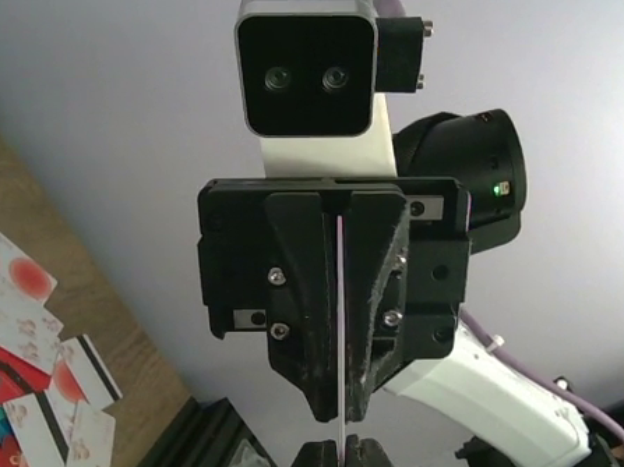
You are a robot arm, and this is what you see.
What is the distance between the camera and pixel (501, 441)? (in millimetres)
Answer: 375
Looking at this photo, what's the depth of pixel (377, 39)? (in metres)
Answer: 0.170
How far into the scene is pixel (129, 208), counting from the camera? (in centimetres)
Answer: 77.5
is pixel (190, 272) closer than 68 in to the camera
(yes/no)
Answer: yes
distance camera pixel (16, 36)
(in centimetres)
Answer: 75.4
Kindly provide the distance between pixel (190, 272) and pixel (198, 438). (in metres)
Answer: 0.227
